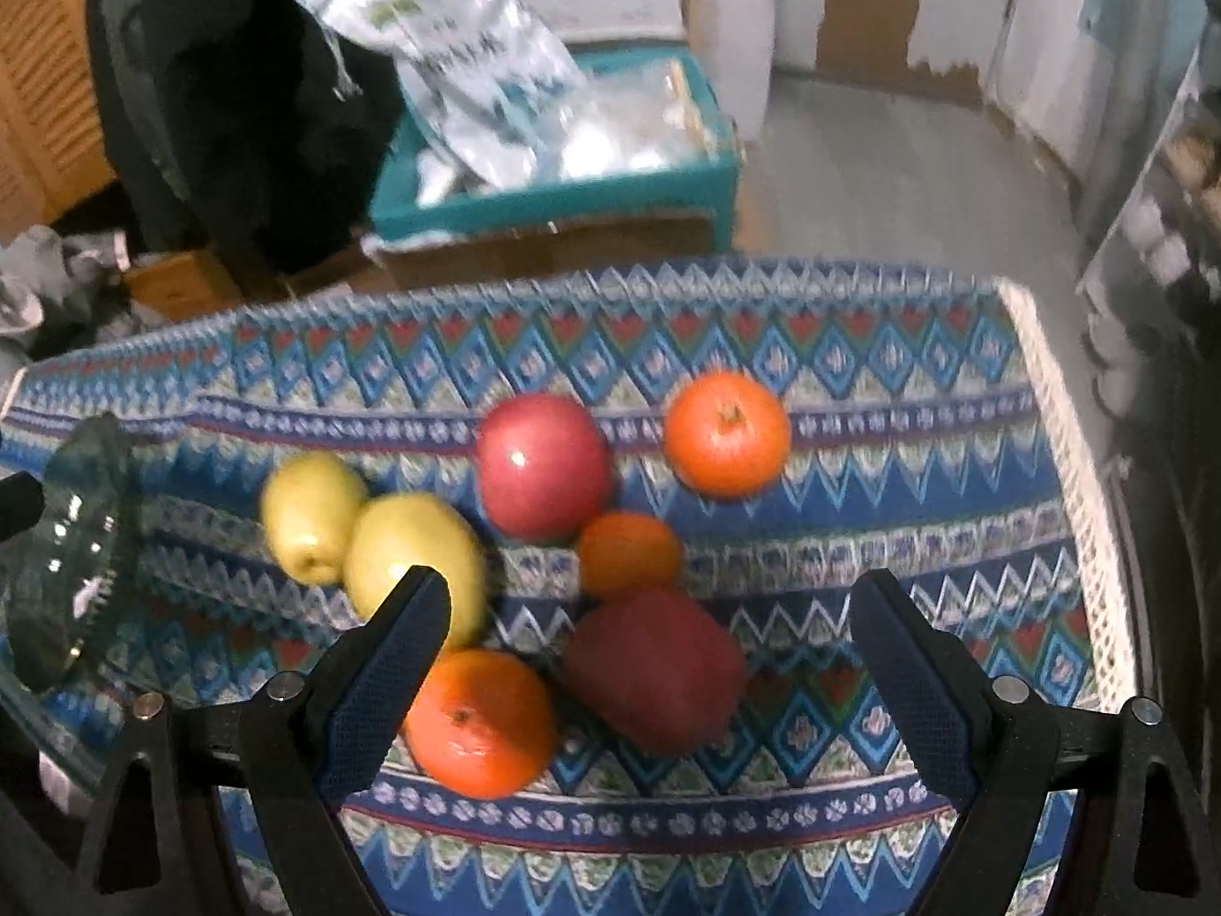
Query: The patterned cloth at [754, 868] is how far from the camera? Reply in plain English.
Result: Along the camera's viewing axis, the patterned cloth at [754, 868] is 0.181m out.
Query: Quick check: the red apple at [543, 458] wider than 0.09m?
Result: nope
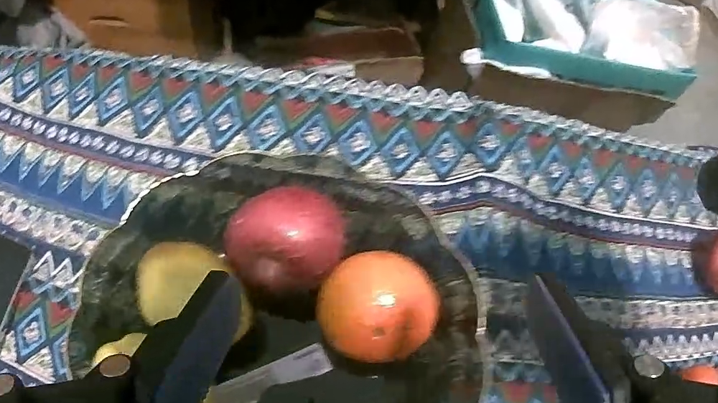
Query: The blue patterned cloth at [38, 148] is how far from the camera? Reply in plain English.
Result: Along the camera's viewing axis, the blue patterned cloth at [38, 148] is 0.300m out.
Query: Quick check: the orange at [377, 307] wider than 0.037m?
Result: yep
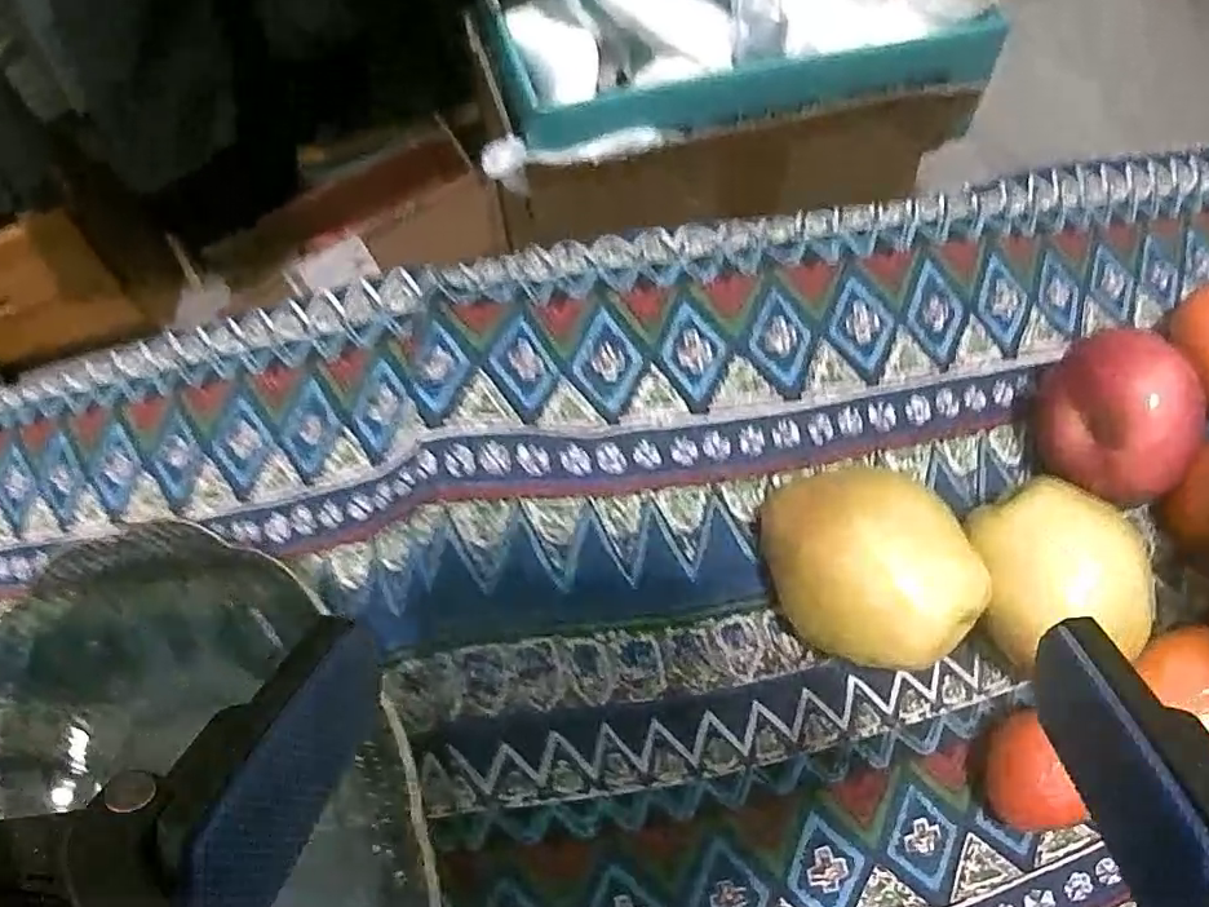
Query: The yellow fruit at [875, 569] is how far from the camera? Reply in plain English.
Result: Along the camera's viewing axis, the yellow fruit at [875, 569] is 0.237m out.
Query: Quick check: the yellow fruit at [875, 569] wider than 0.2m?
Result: nope
